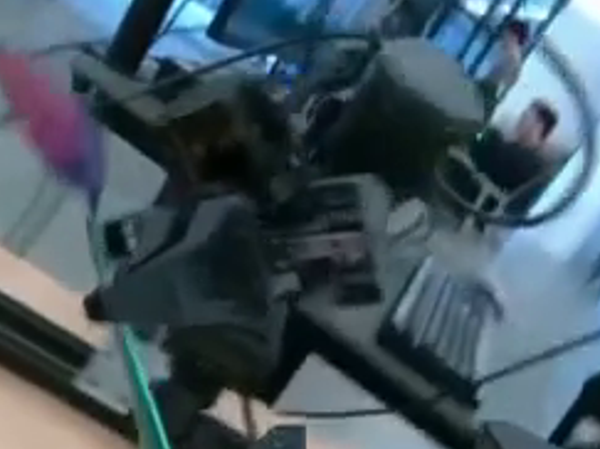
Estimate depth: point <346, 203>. 0.375 metres
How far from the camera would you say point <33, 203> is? 2.995 metres
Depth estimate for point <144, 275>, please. 0.345 metres
